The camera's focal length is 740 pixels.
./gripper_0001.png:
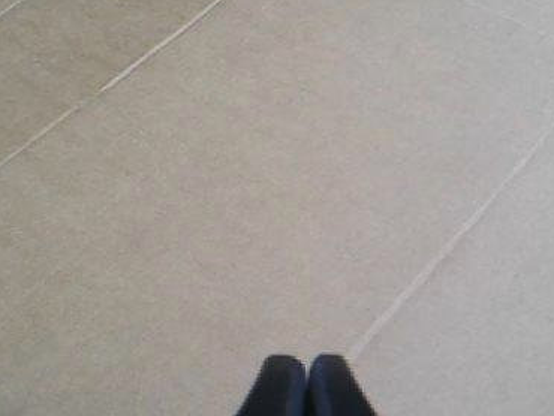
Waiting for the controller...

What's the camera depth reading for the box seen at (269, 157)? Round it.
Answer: Looks like 33 cm.
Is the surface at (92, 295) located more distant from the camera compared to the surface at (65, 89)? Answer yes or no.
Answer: No
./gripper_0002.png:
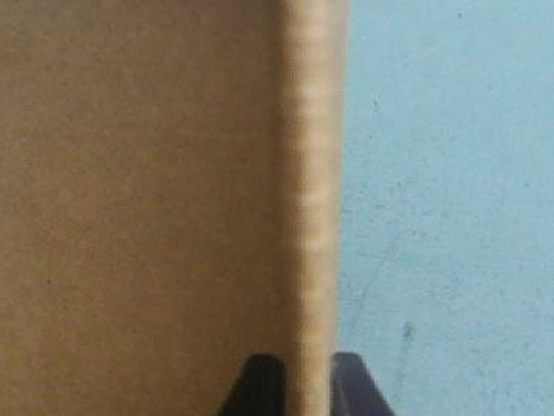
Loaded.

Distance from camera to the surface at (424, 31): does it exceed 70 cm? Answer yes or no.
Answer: No
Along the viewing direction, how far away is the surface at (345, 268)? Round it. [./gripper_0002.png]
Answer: That's 43 cm.
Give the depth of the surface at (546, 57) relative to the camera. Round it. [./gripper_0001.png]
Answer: I'd say 35 cm.
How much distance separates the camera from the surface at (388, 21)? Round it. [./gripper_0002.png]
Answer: The surface at (388, 21) sits about 48 cm away.
